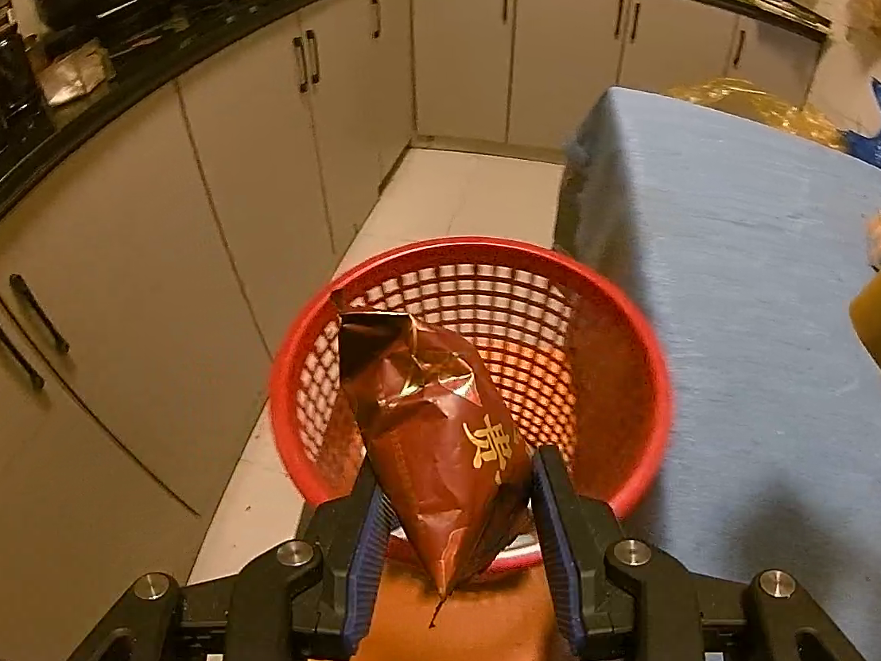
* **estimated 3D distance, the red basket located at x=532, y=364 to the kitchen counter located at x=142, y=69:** 618 mm
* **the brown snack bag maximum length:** 60 mm
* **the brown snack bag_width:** 33 mm
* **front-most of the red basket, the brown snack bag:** the brown snack bag
